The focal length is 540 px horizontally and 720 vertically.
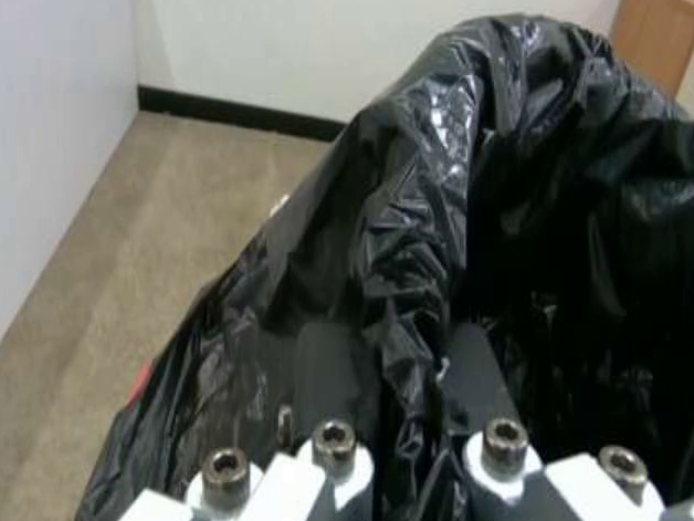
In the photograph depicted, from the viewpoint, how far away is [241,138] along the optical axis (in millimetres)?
1443

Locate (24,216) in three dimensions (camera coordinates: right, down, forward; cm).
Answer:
(-54.2, -5.6, 88.8)

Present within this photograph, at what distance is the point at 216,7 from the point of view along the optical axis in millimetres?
1378

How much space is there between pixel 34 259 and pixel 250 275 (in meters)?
0.935

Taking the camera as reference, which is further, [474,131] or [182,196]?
[182,196]

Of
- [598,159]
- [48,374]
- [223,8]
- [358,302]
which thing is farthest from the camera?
[223,8]

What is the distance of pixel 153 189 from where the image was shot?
1.211 meters

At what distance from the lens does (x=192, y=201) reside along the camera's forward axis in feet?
3.944

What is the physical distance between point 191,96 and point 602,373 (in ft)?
4.593

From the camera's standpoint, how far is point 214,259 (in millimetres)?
1066

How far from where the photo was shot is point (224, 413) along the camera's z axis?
0.444 ft

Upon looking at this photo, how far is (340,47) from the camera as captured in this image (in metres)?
1.412

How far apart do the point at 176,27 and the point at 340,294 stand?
1409 millimetres

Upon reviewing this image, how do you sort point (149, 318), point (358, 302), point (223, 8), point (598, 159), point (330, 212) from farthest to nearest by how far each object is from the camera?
point (223, 8) → point (149, 318) → point (598, 159) → point (330, 212) → point (358, 302)

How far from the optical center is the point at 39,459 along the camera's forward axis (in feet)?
2.338

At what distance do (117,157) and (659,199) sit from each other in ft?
4.200

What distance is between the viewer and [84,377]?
818mm

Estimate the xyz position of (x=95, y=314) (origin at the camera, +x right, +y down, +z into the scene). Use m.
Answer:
(-0.437, 0.070, 0.914)

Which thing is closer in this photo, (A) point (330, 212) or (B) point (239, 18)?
(A) point (330, 212)

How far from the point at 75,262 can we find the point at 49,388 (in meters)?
0.257

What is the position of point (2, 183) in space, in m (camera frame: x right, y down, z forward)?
(-0.536, -0.090, 0.822)

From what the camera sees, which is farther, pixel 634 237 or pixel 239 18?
pixel 239 18

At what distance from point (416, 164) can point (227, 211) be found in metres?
1.100
